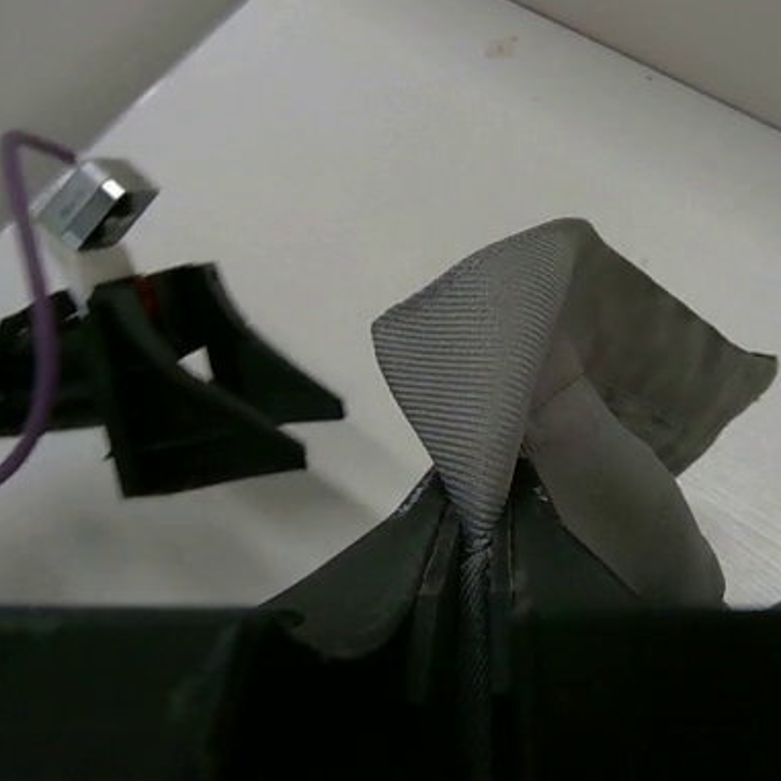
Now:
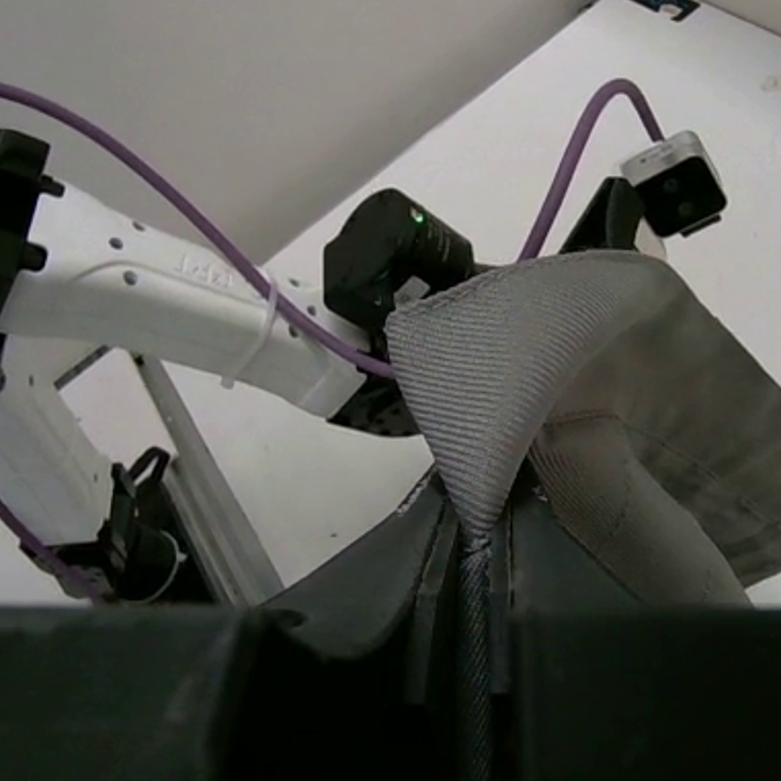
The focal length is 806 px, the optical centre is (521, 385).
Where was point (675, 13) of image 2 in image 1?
out of view
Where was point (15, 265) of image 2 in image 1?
moved
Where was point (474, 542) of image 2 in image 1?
on the gripper
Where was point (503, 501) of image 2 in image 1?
on the gripper
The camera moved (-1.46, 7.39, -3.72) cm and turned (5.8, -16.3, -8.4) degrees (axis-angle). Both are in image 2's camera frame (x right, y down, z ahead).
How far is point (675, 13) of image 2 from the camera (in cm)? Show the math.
In image 1: out of view, so can't triangulate
Estimated depth ≈ 88.9 cm
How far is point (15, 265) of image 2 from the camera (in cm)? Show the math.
In image 1: it moved, so can't triangulate
Estimated depth ≈ 35.2 cm
